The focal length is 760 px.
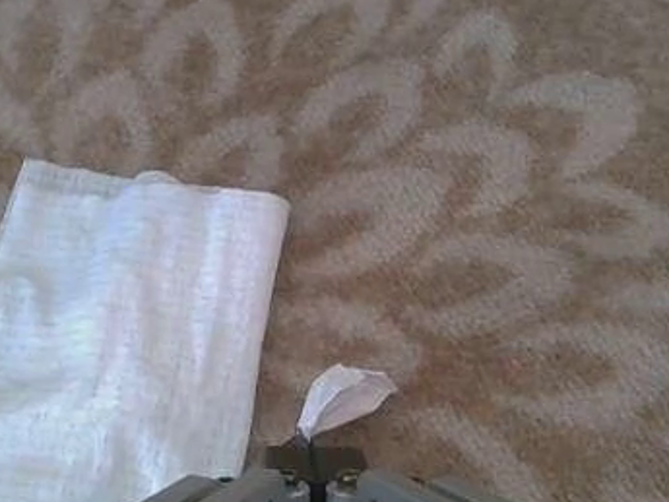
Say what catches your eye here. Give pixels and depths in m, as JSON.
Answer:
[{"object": "small white paper scrap", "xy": [348, 390], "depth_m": 0.237}]

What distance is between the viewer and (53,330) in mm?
232

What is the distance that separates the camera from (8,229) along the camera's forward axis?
0.818 feet

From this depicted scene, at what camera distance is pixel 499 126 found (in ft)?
0.98

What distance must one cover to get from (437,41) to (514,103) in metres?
0.04

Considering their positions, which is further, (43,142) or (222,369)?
(43,142)

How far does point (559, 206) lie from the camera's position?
0.29 metres

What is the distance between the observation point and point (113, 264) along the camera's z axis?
0.24m

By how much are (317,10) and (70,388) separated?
0.18 metres

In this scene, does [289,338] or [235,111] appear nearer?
[289,338]

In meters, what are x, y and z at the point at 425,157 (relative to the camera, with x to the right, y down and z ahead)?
(0.033, -0.034, 0.288)

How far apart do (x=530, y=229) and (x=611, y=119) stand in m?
0.06

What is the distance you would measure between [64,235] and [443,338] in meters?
0.13

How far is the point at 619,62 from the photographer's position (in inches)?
12.61

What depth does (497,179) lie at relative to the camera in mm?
288

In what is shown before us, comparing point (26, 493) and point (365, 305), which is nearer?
point (26, 493)

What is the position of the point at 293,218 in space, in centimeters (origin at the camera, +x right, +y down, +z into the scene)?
(-1.5, -1.2, 26.9)

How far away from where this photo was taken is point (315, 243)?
266 mm
